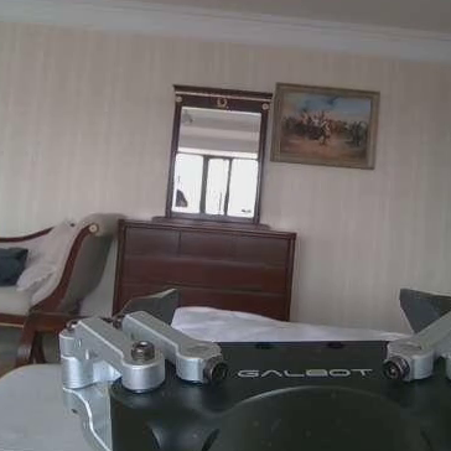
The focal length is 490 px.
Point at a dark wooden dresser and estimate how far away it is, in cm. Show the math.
Position in the image: (224, 267)
Edge pixels: (117, 265), (292, 272)
Apparent size = sqrt((292 - 117)^2 + (272 - 265)^2) = 175 px
True size ≈ 113.5 cm
Depth = focal length * true size / apparent size = 490 * 113.5 / 175 = 317.8 cm
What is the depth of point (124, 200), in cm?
365.0
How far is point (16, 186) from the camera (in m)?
3.61
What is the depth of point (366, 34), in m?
3.81
